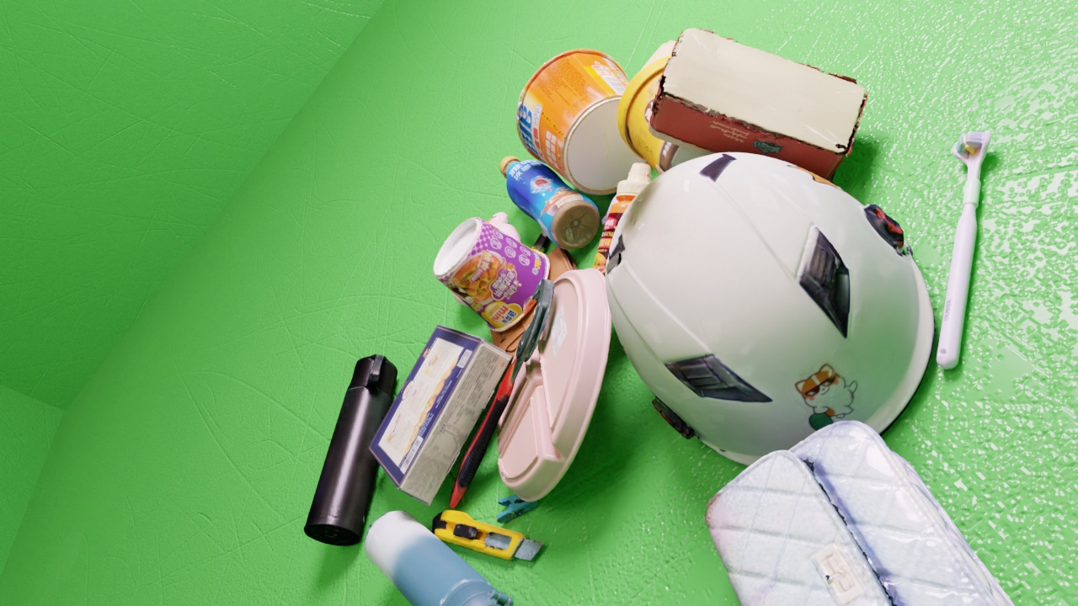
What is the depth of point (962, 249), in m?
0.532
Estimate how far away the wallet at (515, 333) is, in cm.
89.2
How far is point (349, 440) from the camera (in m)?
0.954
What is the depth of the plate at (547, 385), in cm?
73.6
